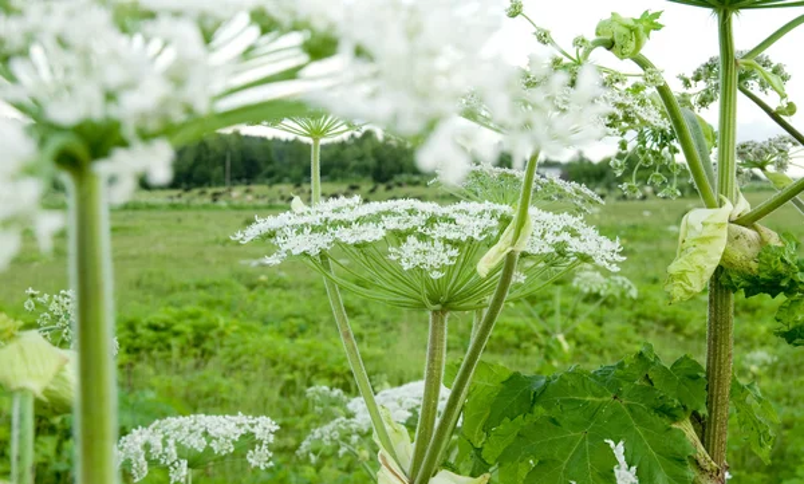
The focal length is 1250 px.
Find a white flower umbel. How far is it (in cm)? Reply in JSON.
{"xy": [428, 248], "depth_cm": 139.1}
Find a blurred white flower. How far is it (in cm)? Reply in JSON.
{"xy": [361, 421], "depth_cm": 203.4}
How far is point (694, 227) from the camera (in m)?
1.48
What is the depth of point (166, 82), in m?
0.81
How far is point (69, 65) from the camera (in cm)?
81.8
